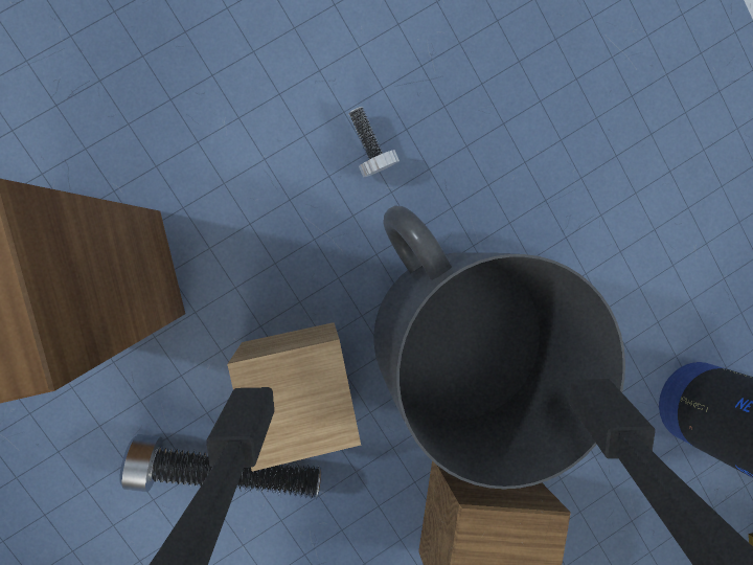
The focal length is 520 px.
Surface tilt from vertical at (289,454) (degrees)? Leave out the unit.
90

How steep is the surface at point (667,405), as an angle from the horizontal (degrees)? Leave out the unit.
90

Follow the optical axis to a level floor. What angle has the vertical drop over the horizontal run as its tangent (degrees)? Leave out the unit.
81

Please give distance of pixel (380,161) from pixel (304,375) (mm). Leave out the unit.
103

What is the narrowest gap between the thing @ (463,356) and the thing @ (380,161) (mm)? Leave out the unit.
24

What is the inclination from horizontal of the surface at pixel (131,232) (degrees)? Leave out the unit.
90

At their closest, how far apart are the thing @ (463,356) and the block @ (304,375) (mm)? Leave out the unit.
16

